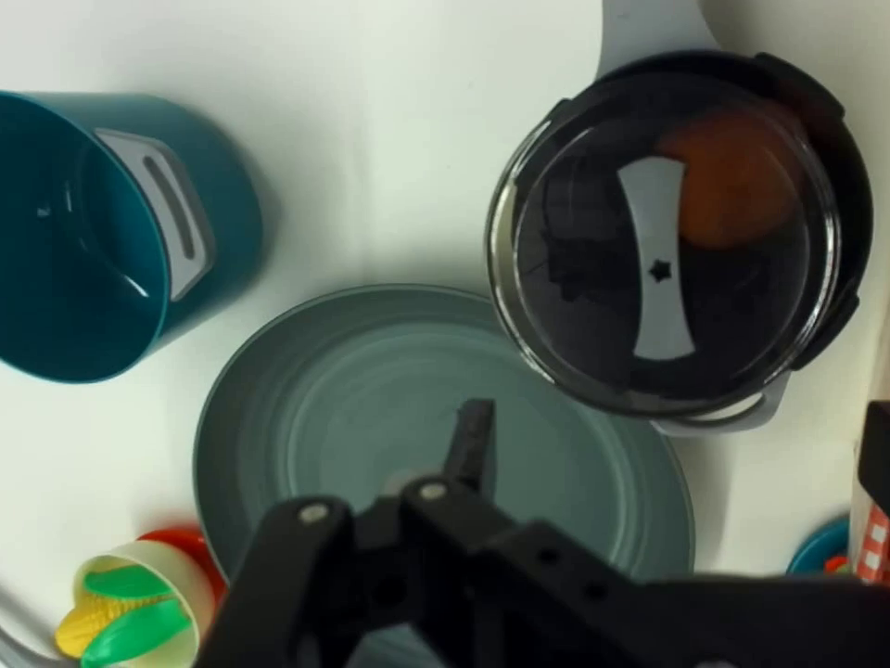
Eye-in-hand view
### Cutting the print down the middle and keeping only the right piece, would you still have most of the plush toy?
Yes

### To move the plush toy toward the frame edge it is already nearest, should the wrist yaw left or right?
Left

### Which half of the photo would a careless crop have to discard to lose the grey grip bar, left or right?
Right

